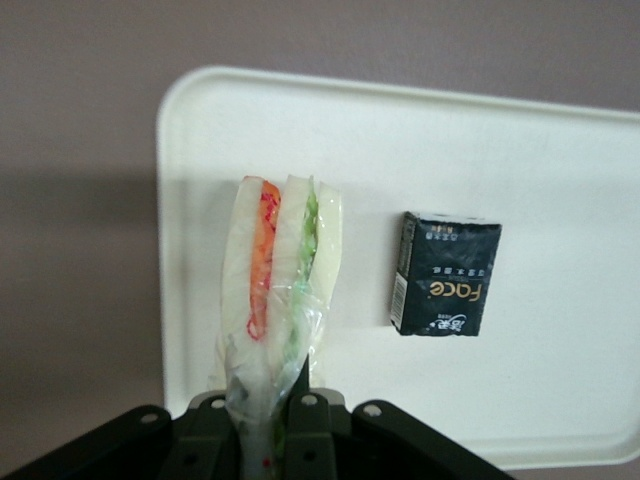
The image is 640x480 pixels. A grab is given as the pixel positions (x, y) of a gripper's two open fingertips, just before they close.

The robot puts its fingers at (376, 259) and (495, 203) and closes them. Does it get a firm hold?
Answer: Yes

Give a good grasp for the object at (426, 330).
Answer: [[370, 264], [499, 262]]

